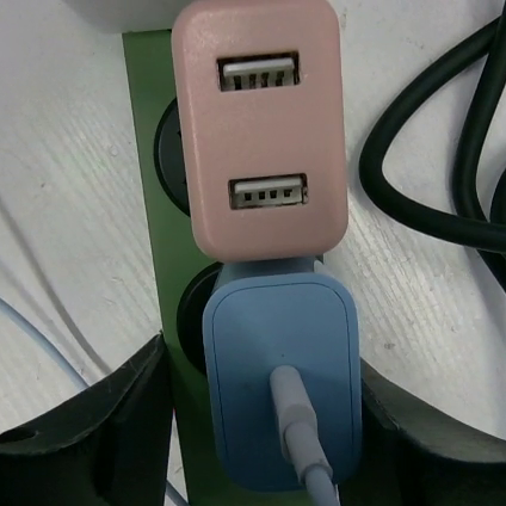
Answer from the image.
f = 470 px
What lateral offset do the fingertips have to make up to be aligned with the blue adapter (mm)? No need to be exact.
right 5 mm
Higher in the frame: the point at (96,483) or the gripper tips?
the gripper tips
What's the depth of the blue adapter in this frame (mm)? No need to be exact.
approx. 85 mm
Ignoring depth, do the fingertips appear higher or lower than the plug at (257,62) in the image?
lower
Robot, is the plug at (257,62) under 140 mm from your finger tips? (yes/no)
yes
